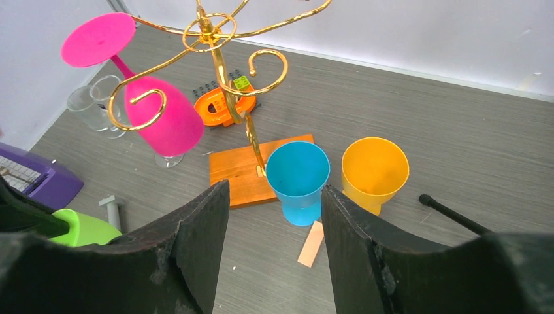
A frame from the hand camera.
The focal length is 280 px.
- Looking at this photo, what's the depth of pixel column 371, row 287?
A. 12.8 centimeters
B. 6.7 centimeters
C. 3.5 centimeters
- B. 6.7 centimeters
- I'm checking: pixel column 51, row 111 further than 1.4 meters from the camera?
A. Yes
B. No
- B. No
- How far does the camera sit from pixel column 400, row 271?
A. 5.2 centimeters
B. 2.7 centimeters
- A. 5.2 centimeters
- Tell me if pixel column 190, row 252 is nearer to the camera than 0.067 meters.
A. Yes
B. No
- B. No
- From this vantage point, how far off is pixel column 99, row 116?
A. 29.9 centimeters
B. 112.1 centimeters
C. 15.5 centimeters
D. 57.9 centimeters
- D. 57.9 centimeters
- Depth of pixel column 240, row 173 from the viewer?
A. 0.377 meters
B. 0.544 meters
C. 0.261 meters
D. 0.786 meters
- B. 0.544 meters
